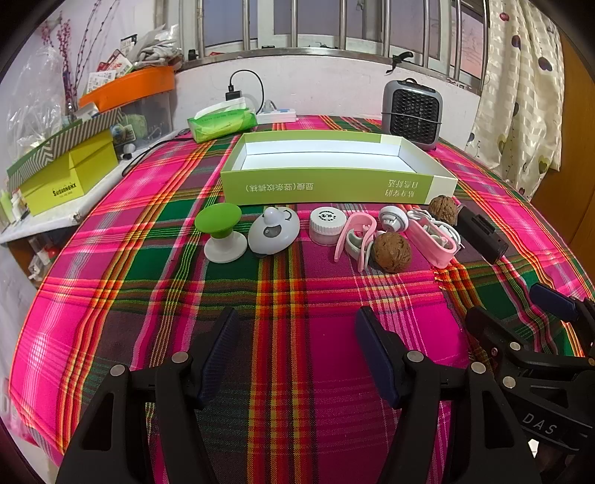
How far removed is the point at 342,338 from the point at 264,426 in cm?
6.1

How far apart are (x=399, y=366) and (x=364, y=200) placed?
0.17 meters

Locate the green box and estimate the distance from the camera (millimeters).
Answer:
[335,186], 197 millimeters

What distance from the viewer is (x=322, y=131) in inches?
11.37

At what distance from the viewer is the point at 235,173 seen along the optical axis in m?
0.18

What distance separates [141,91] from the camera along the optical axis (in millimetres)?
350

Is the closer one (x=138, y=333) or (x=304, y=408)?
(x=304, y=408)

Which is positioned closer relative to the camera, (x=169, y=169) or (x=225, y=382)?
(x=225, y=382)

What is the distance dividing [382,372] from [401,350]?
12mm

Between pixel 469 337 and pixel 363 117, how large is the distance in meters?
0.69

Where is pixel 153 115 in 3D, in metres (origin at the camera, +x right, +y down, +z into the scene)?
(-0.391, -0.372, 0.449)

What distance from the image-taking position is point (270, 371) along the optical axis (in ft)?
0.34

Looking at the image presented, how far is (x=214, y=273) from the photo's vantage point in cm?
14.9

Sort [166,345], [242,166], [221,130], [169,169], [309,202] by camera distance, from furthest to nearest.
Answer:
[221,130]
[169,169]
[242,166]
[309,202]
[166,345]

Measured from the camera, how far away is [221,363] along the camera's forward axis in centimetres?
8.4

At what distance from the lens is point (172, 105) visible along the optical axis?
0.53 meters

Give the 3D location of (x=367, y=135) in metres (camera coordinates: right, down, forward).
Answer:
(0.104, -0.173, 0.294)

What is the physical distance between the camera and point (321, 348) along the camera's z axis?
11.1cm
